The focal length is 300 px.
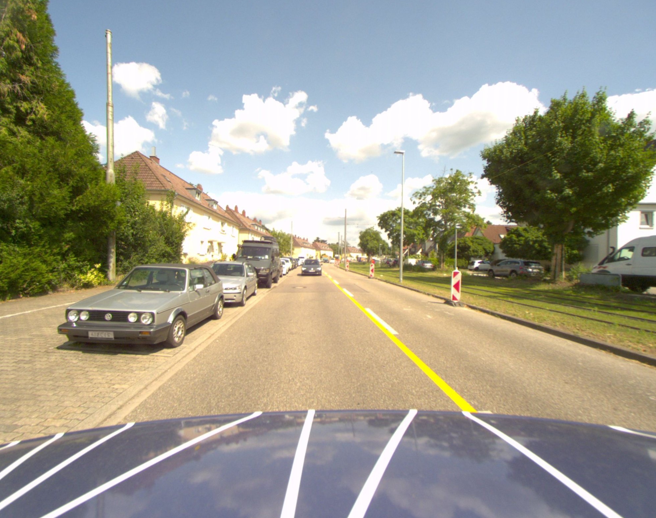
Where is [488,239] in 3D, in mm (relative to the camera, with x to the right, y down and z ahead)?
(24717, -2999, 48491)

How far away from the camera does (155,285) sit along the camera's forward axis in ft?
21.3

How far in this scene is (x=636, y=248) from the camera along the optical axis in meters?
14.8

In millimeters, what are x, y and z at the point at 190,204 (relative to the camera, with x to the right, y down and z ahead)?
(-12677, -4966, 26775)

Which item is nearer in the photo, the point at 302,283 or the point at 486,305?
the point at 486,305

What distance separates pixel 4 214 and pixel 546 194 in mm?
22320

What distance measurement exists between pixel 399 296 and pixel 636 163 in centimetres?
1312

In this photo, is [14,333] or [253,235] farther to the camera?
[253,235]

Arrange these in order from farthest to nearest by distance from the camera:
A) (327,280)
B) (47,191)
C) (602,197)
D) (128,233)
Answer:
(327,280)
(602,197)
(128,233)
(47,191)

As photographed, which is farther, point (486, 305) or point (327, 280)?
point (327, 280)

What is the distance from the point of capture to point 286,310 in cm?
945

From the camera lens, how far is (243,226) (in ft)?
175

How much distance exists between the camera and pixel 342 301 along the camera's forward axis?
10954mm

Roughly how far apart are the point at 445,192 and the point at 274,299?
29788 mm

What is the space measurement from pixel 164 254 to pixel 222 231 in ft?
63.9

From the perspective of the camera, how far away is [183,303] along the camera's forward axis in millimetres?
5434

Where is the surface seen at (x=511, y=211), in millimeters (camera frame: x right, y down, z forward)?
(12070, -3120, 20684)

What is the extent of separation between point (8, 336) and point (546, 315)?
13.2 meters

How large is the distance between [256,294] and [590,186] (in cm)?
1750

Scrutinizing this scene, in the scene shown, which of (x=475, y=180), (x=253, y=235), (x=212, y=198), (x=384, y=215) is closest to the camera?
(x=475, y=180)

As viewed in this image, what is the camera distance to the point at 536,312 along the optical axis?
32.6ft

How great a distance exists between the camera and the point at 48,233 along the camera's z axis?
900 centimetres

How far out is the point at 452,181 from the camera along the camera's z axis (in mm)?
34846
